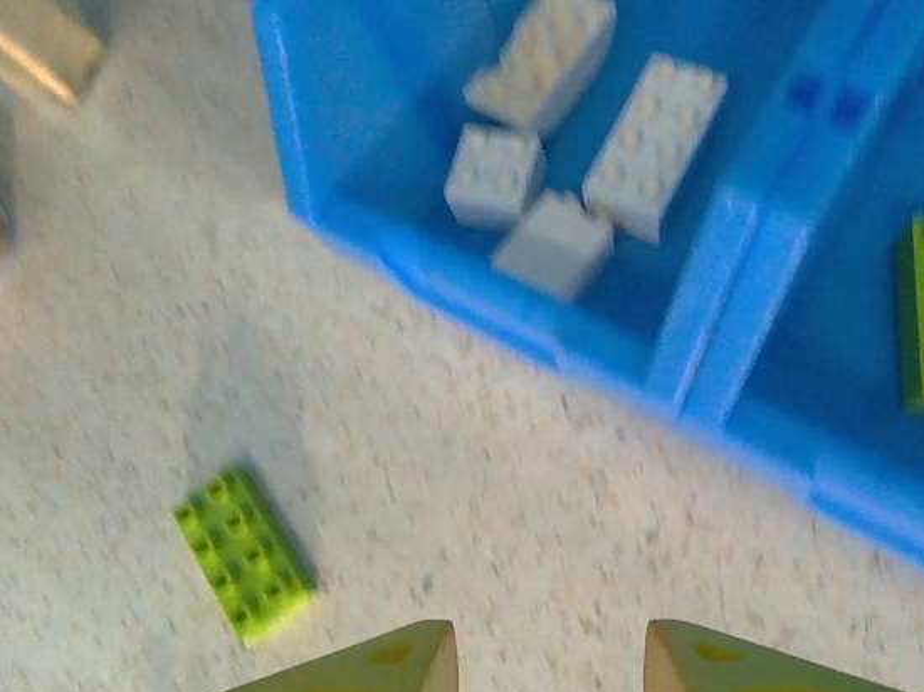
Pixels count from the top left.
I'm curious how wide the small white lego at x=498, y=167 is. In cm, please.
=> 3.5
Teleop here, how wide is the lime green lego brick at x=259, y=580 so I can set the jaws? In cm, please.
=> 3.3
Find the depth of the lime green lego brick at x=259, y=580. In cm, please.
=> 24.8
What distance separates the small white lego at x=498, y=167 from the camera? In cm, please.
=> 25.5
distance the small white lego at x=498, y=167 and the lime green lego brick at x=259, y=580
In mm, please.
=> 183
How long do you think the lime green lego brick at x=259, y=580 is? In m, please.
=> 0.061
